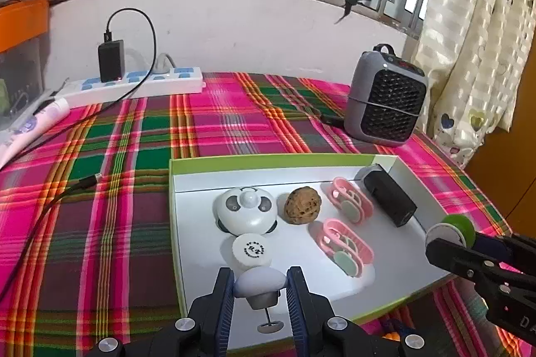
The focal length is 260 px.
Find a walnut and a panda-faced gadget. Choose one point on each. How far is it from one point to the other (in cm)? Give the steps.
Walnut: pixel (302, 204), depth ≈ 19.1 cm
Panda-faced gadget: pixel (246, 211), depth ≈ 18.6 cm
Gap in the image plane ≈ 4.2 cm
Depth gap = 19.1 - 18.6 = 0.5 cm
Straight-line distance = √(gap in the image plane² + depth gap²) = √(4.2² + 0.5²) = 4.2 cm
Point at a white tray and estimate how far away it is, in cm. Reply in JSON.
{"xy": [393, 281], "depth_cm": 18.2}
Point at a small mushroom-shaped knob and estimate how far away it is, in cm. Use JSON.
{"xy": [260, 283], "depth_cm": 10.9}
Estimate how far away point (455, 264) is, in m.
0.121
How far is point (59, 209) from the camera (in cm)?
17.7
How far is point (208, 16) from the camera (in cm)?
41.0
